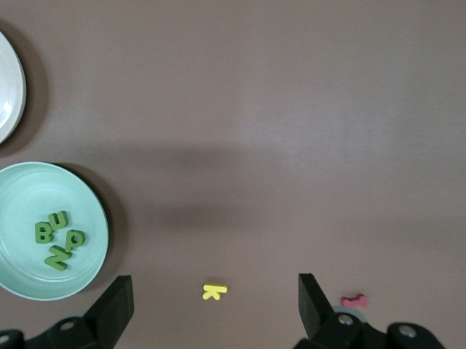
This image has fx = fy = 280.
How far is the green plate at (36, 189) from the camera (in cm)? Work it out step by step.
True span ≈ 19.3 cm
Opposite edges: (54, 165), (54, 299)
Span in pixels = 299 - 165 = 134 px
Depth = focal length · true span / span in pixels = 280 · 19.3 / 134 = 40.3 cm
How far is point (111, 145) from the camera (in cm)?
39.3
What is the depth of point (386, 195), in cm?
37.8
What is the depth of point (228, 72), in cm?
37.2
